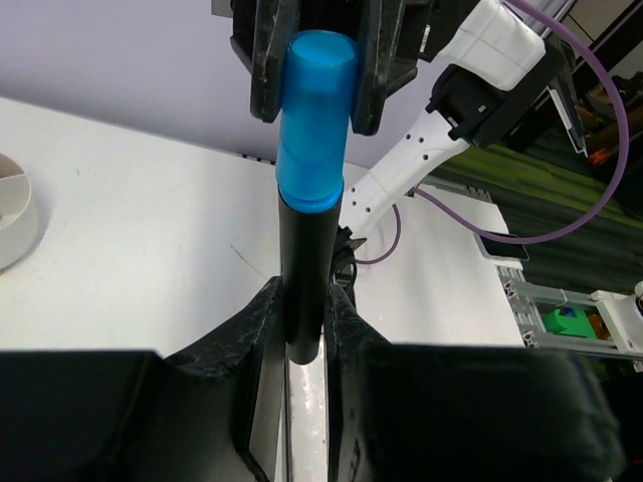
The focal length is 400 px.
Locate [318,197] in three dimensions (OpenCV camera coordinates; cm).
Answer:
(-0.1, -1.2, 9.8)

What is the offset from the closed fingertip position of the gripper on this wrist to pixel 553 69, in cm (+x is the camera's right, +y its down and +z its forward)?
(23.9, -19.3, 24.4)

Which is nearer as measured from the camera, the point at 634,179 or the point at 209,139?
the point at 209,139

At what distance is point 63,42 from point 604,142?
4444 millimetres

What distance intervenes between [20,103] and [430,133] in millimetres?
661

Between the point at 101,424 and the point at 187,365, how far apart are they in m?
0.040

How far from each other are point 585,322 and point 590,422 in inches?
42.17

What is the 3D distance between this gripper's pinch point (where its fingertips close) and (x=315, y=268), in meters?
0.036

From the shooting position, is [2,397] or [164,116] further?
[164,116]

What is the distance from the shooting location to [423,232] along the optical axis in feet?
2.869

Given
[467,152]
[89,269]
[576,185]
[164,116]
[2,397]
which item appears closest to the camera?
[2,397]

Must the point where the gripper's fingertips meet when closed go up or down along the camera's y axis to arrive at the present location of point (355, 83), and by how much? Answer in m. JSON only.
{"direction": "up", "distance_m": 0.050}

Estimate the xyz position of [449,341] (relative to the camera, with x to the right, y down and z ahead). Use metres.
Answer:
(0.236, 0.179, 0.724)

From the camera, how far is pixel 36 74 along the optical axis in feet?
2.146

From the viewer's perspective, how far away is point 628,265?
2.961m

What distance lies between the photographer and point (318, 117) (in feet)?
0.276

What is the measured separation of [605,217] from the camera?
3.286 metres

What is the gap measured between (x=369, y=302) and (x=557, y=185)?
3229 mm

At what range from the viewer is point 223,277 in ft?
2.014

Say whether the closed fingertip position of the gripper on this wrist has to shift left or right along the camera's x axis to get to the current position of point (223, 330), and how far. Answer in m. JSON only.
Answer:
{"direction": "left", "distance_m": 0.017}

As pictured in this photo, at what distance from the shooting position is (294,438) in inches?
20.36

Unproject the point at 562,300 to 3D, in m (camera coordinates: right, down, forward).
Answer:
(0.551, 0.129, 0.896)

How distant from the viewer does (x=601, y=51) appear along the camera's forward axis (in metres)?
2.715

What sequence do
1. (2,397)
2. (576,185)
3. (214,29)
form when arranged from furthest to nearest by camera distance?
(576,185) > (214,29) > (2,397)

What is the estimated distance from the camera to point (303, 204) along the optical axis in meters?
0.099

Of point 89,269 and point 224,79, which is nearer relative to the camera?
point 89,269

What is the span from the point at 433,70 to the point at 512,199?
241.6cm
